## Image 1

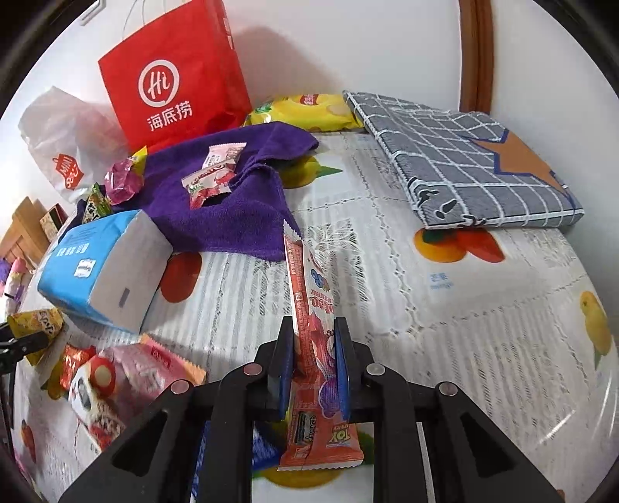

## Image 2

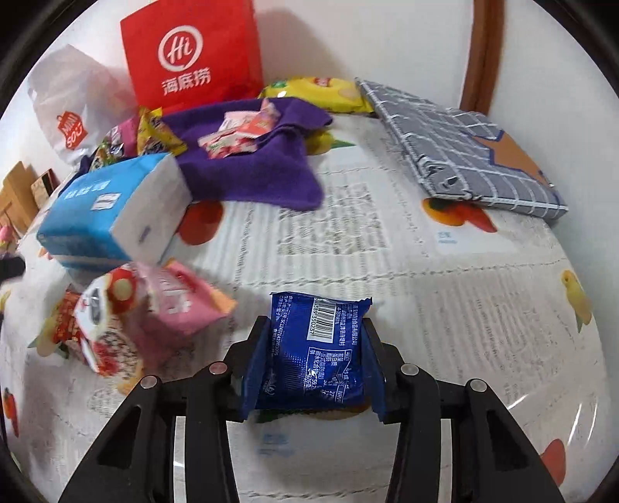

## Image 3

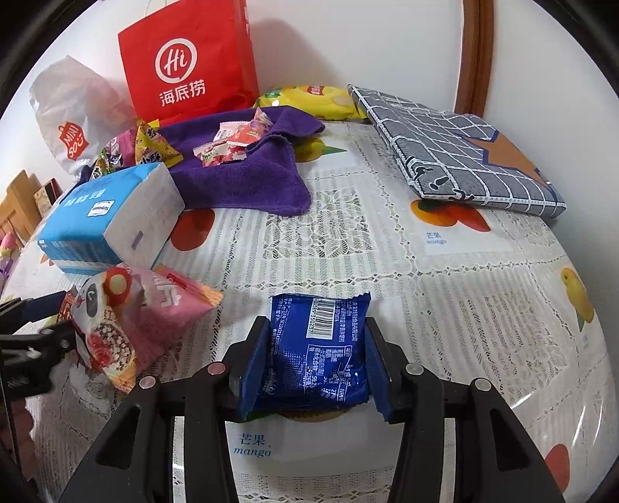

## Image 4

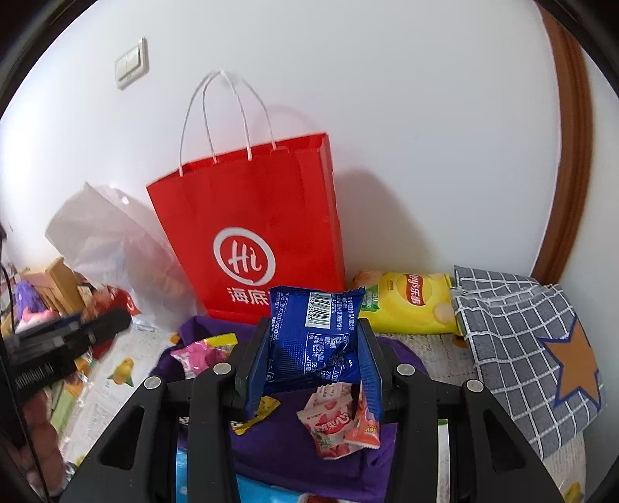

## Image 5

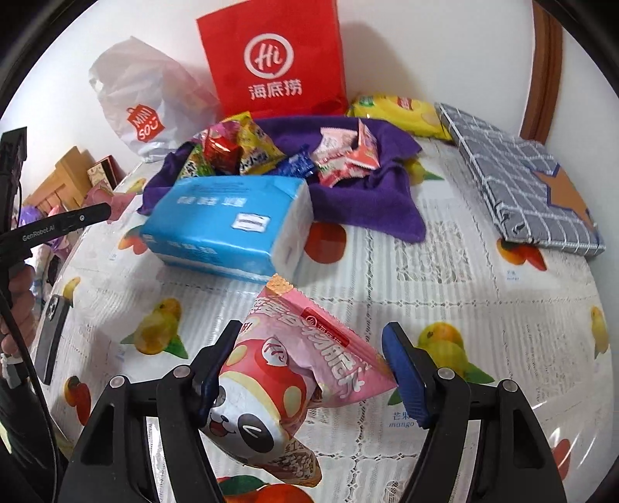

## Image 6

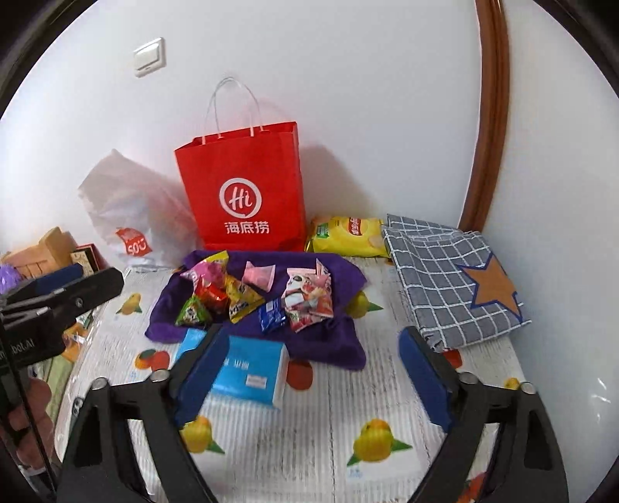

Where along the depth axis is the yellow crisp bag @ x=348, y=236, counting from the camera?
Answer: 49.9 centimetres
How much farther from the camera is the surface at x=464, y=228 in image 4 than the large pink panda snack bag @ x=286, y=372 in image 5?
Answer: 28.0 centimetres
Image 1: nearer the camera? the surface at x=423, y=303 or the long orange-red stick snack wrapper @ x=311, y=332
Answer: the long orange-red stick snack wrapper @ x=311, y=332
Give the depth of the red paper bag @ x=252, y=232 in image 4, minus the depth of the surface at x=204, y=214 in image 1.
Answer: 9.2 centimetres
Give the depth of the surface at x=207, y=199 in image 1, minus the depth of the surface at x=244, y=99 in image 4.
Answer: -6.5 centimetres
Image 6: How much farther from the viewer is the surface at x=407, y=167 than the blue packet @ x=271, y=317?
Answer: 13.2 centimetres
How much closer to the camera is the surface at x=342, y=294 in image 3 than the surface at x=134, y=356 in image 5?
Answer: 2.6 centimetres
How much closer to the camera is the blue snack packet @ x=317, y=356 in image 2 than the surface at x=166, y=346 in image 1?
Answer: 3.4 centimetres
